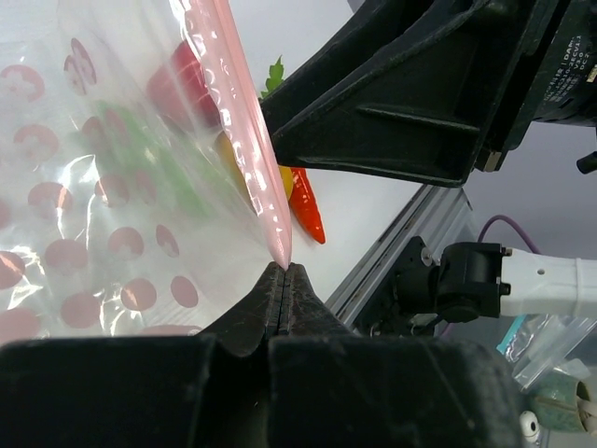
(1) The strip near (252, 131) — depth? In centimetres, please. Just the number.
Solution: 12.5
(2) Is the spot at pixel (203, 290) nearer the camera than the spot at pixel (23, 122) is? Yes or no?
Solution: no
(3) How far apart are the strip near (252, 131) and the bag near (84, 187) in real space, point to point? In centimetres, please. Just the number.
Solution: 22.3
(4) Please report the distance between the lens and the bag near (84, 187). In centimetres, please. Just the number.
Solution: 28.7
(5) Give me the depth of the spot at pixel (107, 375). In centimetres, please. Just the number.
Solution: 3.2
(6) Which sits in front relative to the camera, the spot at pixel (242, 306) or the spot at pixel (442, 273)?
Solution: spot at pixel (242, 306)
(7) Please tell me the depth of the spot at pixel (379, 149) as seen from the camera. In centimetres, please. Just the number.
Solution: 14.6
